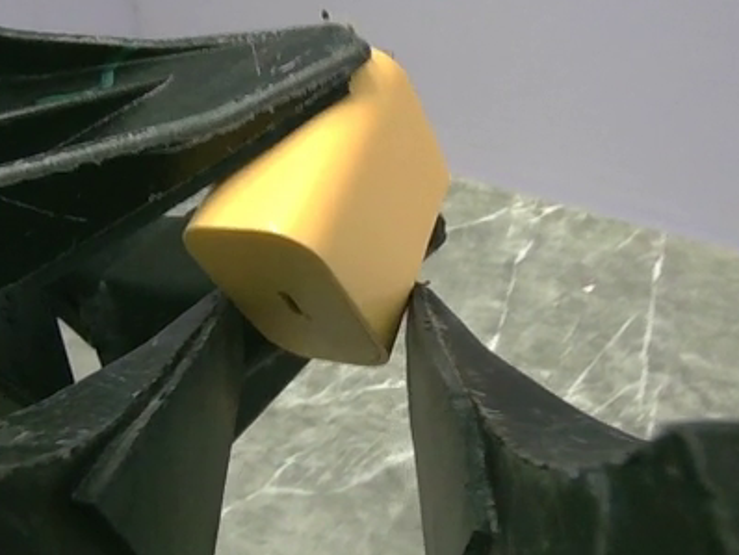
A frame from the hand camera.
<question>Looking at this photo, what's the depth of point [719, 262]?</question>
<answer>Around 56.3 cm.</answer>
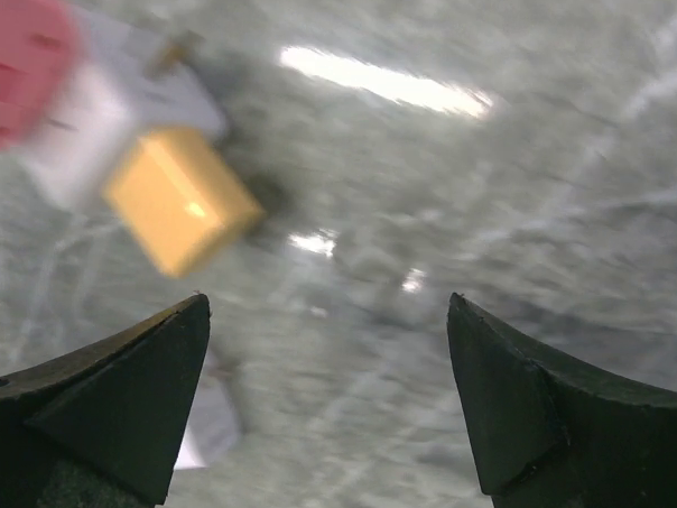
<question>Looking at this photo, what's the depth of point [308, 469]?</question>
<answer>Around 21.6 cm.</answer>
